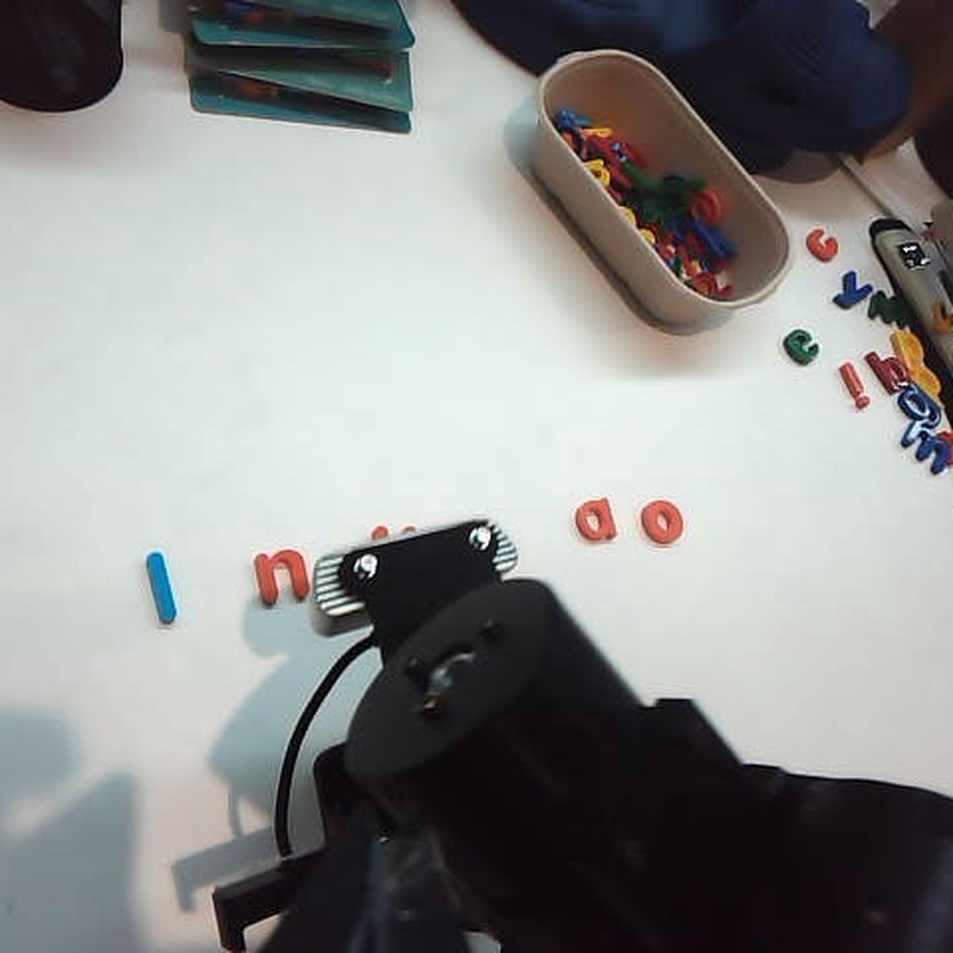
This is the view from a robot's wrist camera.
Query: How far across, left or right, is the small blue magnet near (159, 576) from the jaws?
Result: In the left-right direction, the small blue magnet near (159, 576) is displaced from the claw by 13.1 cm to the left.
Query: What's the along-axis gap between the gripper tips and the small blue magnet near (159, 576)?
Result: Looking down the gripper's axis, the fingertips are behind the small blue magnet near (159, 576) by 26.0 cm.
